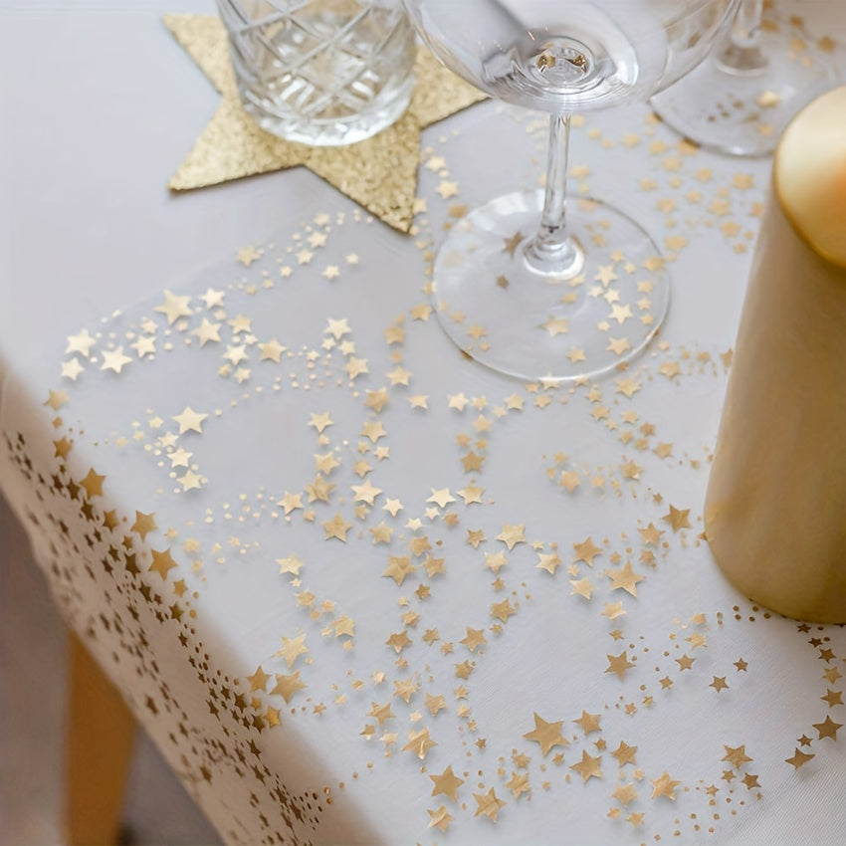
### Judging by the image, how wide do you think the wine glass stem at (555, 212) is?
About 0.3 inches.

### how wide the wine glass base at (548, 303) is?
About 3.0 inches.

### Calculate the distance from the large gold star at (339, 167) to the wine glass stem at (555, 212).
About 3.2 inches.

